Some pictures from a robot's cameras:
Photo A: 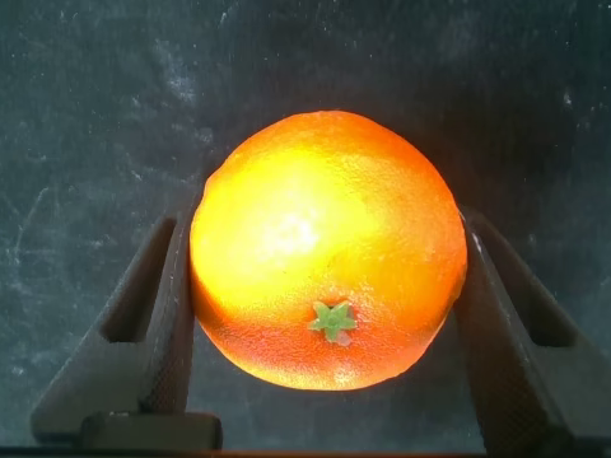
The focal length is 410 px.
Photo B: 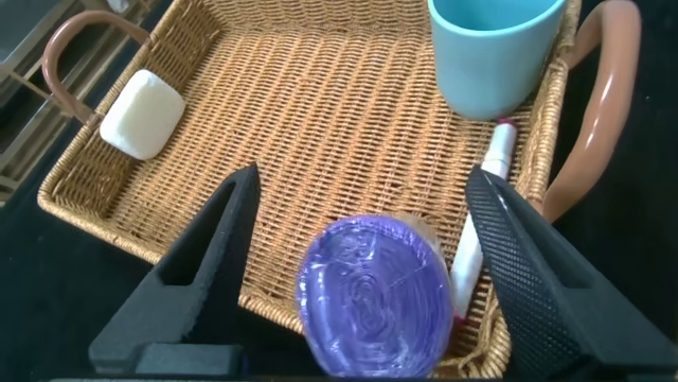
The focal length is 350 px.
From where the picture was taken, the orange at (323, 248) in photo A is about 84 mm away.
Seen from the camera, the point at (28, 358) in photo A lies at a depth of 158 mm.
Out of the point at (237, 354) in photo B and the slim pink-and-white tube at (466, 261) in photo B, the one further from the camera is the slim pink-and-white tube at (466, 261) in photo B.
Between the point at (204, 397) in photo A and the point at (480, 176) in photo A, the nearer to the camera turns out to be the point at (480, 176) in photo A.
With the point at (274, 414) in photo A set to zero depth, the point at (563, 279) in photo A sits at -29 mm.
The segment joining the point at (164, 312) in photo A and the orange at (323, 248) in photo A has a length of 35 mm.
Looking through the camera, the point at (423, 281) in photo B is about 136 mm away.
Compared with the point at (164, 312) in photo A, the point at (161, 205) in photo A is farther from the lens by 49 mm.
